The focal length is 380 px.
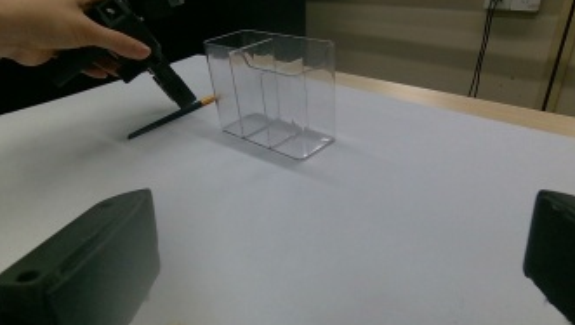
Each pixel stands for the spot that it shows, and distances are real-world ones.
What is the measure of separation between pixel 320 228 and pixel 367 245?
0.038 m

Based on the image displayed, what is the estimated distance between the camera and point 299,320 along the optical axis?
0.213 metres

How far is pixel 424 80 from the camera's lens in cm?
159.2

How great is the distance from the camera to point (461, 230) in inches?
10.37

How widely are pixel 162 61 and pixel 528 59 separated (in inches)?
53.90

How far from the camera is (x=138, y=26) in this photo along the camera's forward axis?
0.401 meters

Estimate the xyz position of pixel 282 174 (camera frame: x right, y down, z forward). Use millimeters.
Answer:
(-4, 12, 350)

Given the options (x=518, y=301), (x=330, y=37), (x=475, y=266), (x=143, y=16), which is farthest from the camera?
(x=330, y=37)

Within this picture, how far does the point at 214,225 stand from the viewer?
296 millimetres

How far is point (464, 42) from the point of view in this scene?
1.422 metres

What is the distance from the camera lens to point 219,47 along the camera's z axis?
37.2cm

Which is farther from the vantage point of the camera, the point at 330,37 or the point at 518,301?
the point at 330,37

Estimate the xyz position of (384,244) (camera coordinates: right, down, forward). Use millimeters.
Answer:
(68, 57, 259)

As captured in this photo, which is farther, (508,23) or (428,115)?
(508,23)

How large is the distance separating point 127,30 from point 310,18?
1.565 meters

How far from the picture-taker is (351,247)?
0.260 meters

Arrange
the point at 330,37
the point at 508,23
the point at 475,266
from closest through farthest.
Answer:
the point at 475,266 → the point at 508,23 → the point at 330,37

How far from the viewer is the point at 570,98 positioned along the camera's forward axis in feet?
4.260

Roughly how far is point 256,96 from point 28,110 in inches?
15.55

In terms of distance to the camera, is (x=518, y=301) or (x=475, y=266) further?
(x=475, y=266)

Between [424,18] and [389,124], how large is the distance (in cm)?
126.4

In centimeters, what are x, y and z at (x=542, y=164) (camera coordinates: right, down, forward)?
(22.8, 0.1, 32.4)

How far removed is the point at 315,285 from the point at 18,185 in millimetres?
320
